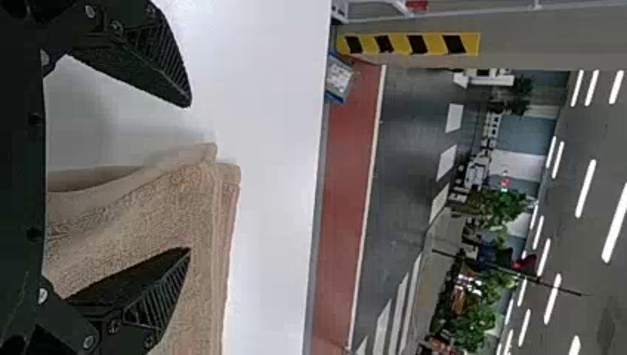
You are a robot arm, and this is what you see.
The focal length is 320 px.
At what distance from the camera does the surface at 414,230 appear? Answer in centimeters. 527.7 cm.
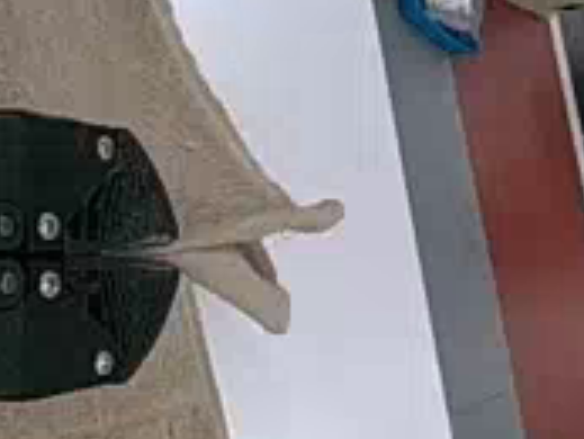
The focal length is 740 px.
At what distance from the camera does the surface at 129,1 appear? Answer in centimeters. 33.3 cm.
